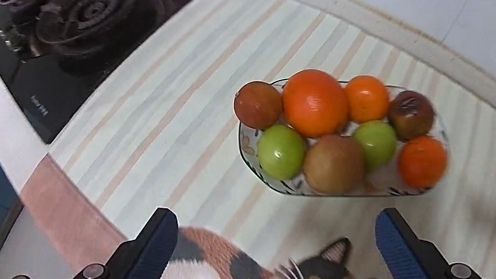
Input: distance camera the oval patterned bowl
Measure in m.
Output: Approx. 0.344 m
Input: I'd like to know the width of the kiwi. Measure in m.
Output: Approx. 0.067 m
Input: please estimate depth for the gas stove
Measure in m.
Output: Approx. 0.460 m
